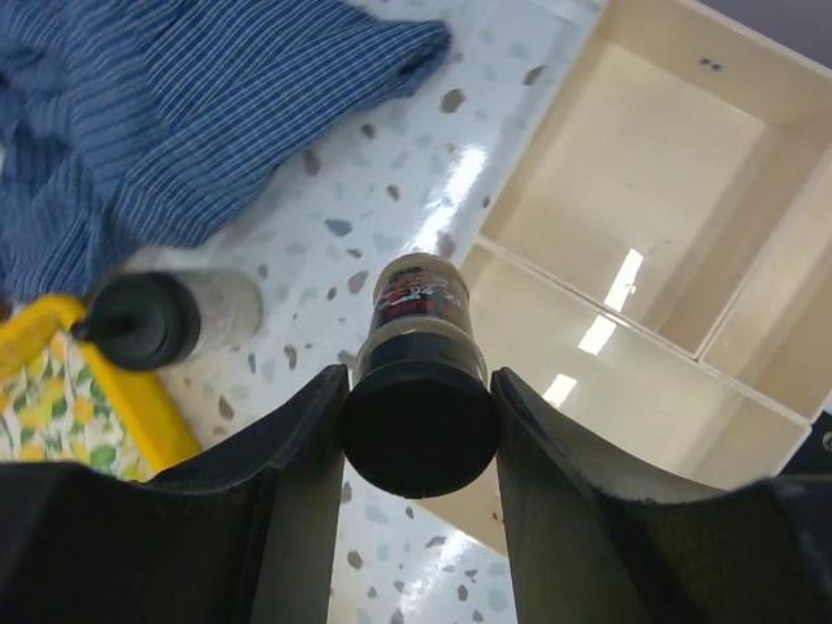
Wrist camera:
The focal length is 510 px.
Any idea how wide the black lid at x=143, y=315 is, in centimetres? 6.1 cm.
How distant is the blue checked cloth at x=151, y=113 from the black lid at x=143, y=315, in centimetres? 12.5 cm.
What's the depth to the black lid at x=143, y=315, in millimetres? 296 mm.
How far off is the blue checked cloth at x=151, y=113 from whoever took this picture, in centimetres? 31.1 cm.
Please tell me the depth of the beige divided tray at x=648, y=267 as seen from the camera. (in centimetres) 35.7 cm.
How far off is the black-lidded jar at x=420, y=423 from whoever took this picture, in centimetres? 12.3 cm.
